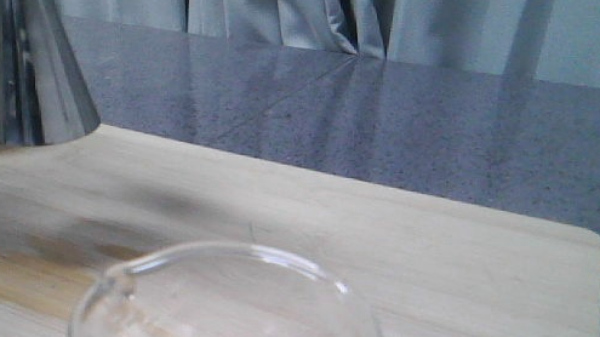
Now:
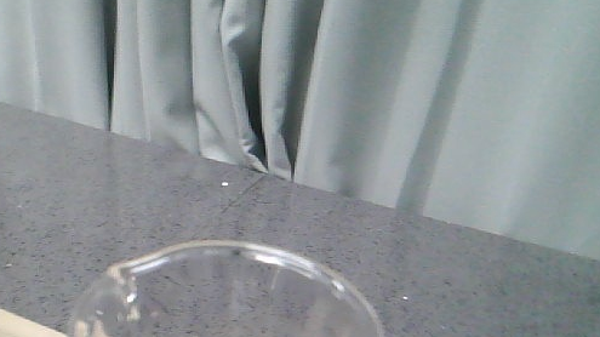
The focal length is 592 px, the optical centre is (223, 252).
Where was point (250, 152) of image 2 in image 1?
[339, 31]
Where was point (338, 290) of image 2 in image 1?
moved
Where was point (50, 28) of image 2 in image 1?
out of view
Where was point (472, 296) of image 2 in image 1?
out of view
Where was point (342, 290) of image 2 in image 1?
moved
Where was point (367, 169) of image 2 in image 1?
[470, 37]
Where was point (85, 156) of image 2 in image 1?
[165, 49]
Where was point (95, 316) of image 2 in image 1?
moved
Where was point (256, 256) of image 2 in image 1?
moved
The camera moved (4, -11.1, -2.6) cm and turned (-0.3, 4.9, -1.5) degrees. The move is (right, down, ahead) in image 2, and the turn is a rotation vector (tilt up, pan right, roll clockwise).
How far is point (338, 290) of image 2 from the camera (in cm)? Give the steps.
In image 1: it moved, so can't triangulate
Depth: about 10.3 cm
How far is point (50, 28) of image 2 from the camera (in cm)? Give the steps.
In image 1: out of view, so can't triangulate
Depth: about 66.8 cm
